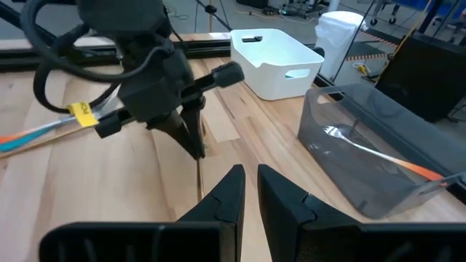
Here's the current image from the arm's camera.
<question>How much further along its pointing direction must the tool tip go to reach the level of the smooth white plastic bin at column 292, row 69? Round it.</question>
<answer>36 centimeters</answer>
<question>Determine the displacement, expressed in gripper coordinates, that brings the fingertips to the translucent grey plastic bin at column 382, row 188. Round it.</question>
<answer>16 centimeters right; 10 centimeters down; 13 centimeters forward</answer>
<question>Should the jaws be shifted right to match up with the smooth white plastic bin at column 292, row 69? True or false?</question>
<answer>true</answer>
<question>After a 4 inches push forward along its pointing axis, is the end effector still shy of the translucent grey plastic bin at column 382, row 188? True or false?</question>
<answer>true</answer>
